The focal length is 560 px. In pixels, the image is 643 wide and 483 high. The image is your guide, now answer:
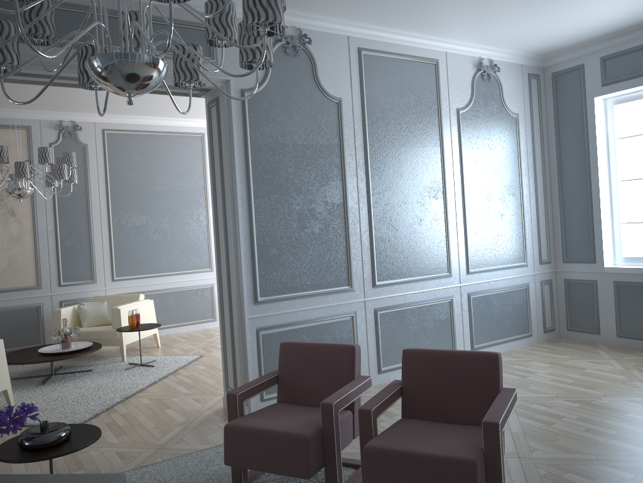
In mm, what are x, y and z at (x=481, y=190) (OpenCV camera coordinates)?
(1421, -369, 4951)

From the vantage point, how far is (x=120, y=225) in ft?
22.3

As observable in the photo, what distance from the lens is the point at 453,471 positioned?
2015 millimetres

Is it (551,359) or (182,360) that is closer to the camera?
(551,359)

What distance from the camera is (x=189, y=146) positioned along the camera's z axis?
729 centimetres

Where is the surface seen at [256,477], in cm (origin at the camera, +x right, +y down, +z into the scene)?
(-32, 121, 275)

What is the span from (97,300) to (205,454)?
3.76 meters

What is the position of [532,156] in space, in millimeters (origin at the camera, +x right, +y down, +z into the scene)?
(2024, -724, 5350)

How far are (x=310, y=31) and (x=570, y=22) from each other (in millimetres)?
2147

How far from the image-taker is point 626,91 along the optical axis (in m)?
4.89

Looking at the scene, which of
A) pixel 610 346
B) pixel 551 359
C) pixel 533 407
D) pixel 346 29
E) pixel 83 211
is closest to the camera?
pixel 533 407

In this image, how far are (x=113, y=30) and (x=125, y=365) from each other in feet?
10.9

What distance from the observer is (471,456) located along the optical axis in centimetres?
201

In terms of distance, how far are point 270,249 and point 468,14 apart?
7.53 feet

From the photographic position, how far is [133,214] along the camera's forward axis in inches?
271

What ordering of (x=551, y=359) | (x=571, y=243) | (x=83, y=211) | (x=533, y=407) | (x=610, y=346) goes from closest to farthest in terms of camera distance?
(x=533, y=407), (x=551, y=359), (x=610, y=346), (x=571, y=243), (x=83, y=211)

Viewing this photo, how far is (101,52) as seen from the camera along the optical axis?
5.25 feet

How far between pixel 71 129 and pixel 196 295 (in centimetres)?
252

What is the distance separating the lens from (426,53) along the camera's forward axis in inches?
183

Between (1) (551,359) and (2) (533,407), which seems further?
(1) (551,359)

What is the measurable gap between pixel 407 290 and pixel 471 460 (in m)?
2.49

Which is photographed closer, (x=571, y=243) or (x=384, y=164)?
(x=384, y=164)

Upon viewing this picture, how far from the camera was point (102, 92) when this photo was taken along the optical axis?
5669mm
